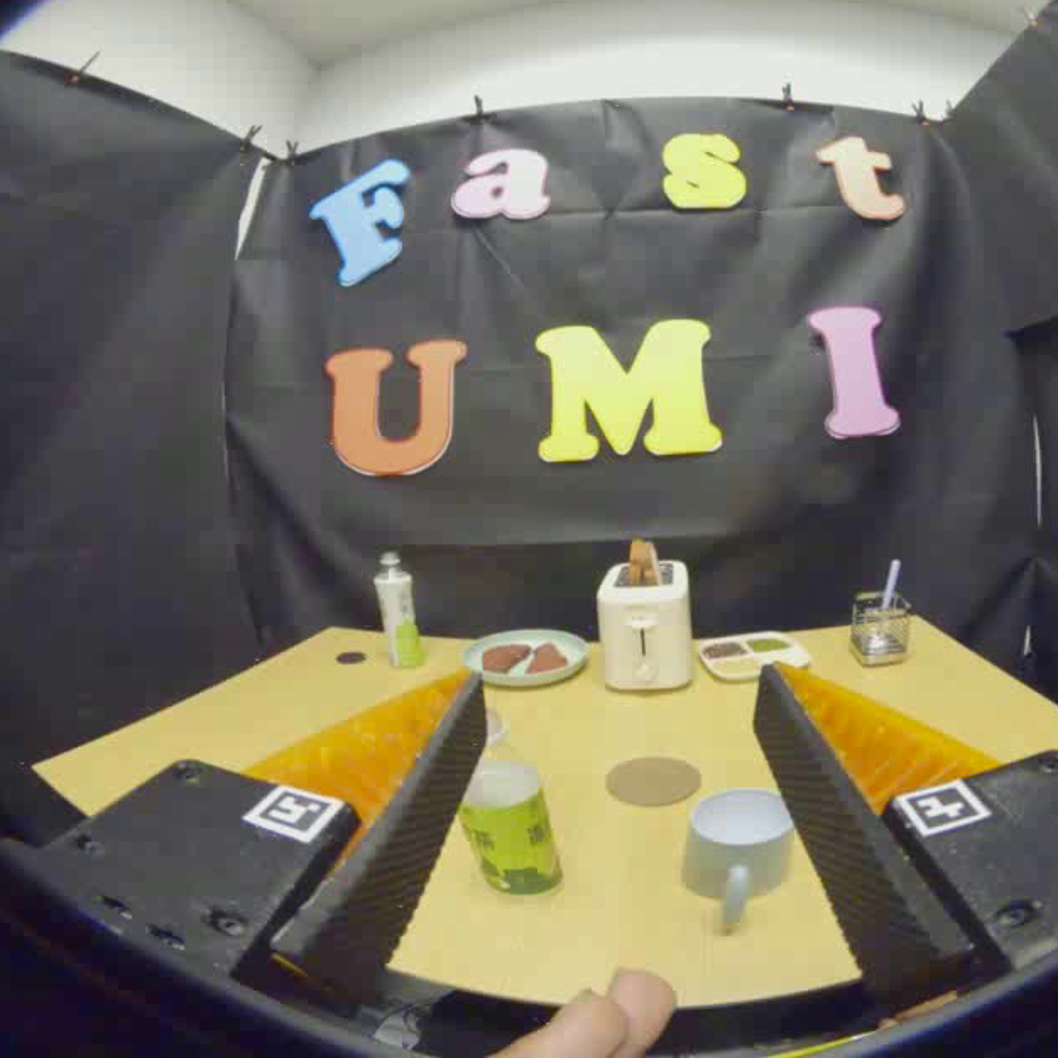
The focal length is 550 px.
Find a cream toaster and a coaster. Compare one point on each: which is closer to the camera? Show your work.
Cream toaster: pixel (644, 627), depth ≈ 66.1 cm
Coaster: pixel (653, 781), depth ≈ 44.5 cm
Depths: 44.5 < 66.1
Closer: coaster
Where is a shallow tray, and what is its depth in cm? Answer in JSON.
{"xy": [752, 656], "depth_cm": 73.8}
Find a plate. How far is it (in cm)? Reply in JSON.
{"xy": [524, 659], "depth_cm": 77.2}
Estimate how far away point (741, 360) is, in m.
1.002
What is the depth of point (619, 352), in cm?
102.6
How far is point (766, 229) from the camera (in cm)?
102.7
